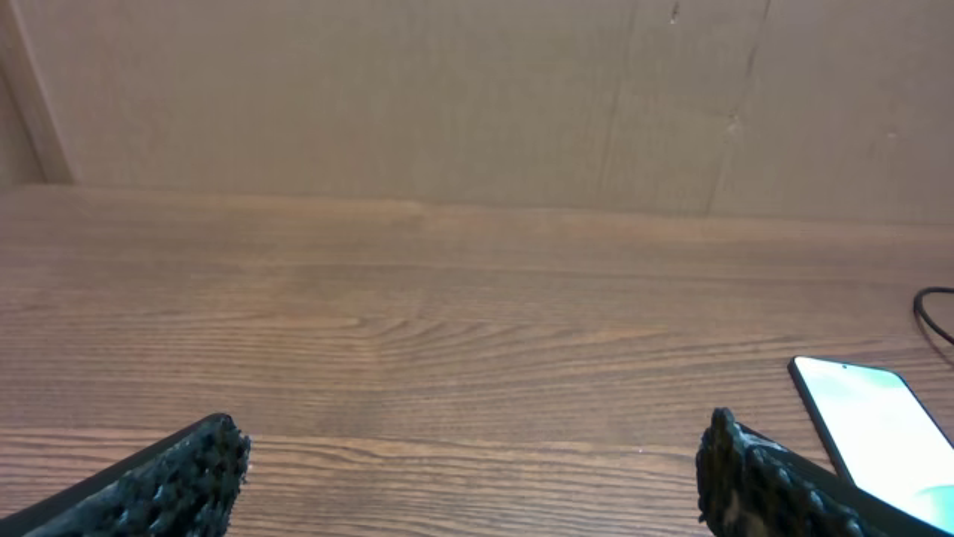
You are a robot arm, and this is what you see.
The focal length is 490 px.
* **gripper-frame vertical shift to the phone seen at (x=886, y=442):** 16.1 cm down.
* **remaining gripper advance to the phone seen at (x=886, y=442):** 15.6 cm.
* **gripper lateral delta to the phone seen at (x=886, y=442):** 26.0 cm to the right.
